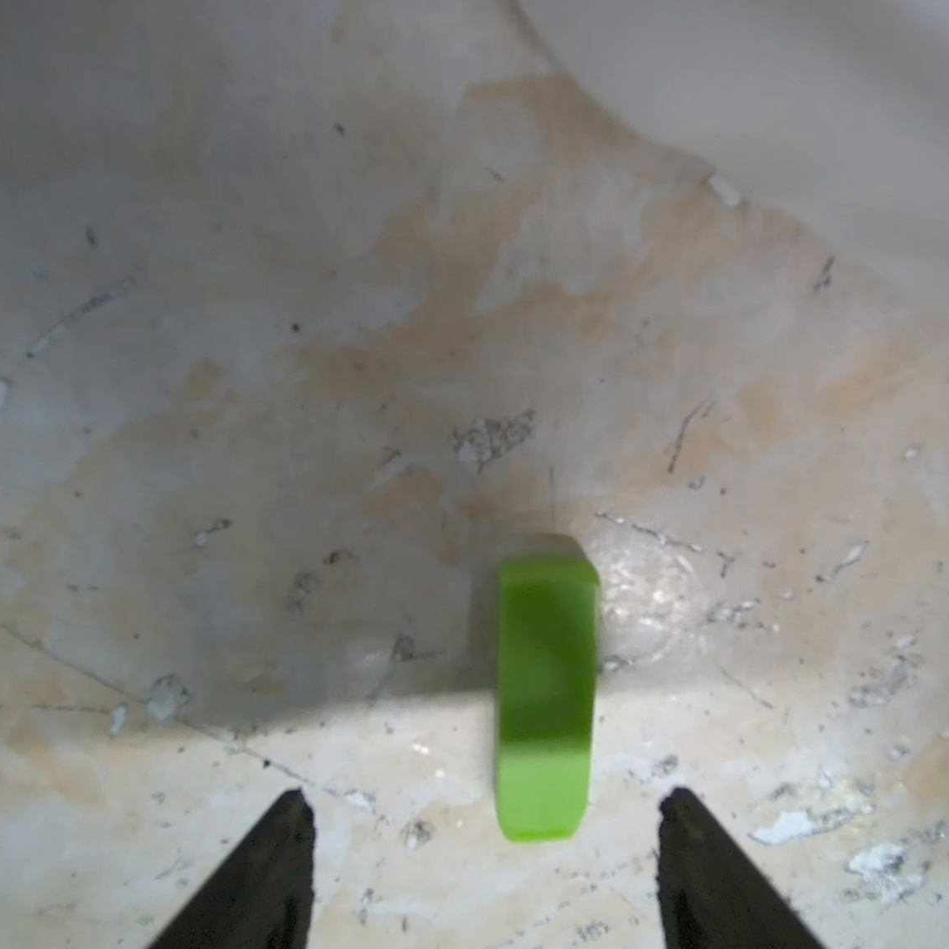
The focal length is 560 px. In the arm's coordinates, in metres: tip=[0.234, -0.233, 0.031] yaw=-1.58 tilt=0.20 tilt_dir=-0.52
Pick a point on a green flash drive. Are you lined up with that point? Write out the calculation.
Green flash drive: pixel (545, 689)
Spot straight below the gripper: (501, 759)
Offset right in the image ~ 0.008 m
Offset up in the image ~ 0.015 m
Image right, in the arm's axes = (cos(yaw), sin(yaw)) = (cos(-1.58), sin(-1.58)) = (-0.009, -1.000)
Image up, in the arm's axes = (-sin(yaw), cos(yaw)) = (1.000, -0.009)
Move = offset right * image right + offset up * image up = 0.008 * (-0.009, -1.000) + 0.015 * (1.000, -0.009) = (0.015, -0.008) m
Target = tip + move = (0.234, -0.233) + (0.015, -0.008) = (0.249, -0.241) m
Length of the move = sqrt(0.015**2 + (-0.008)**2) = 0.017 m
Lined up (within 0.02 m)? 0.017 < 0.02, so yes
